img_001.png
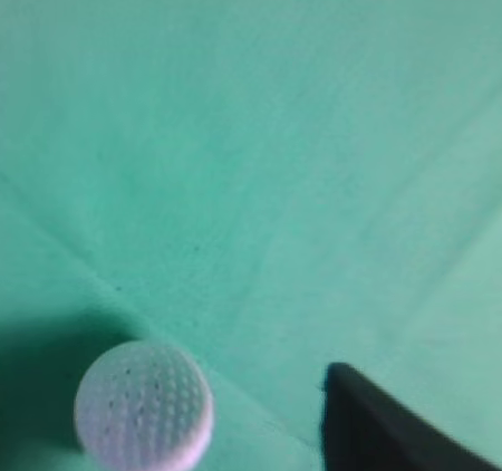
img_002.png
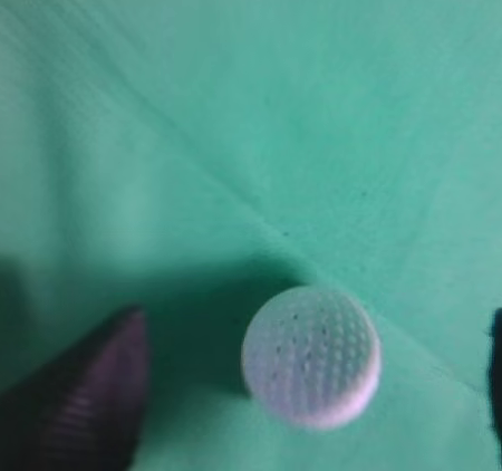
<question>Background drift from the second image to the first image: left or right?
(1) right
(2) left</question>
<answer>2</answer>
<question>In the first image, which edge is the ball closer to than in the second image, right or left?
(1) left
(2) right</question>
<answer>1</answer>
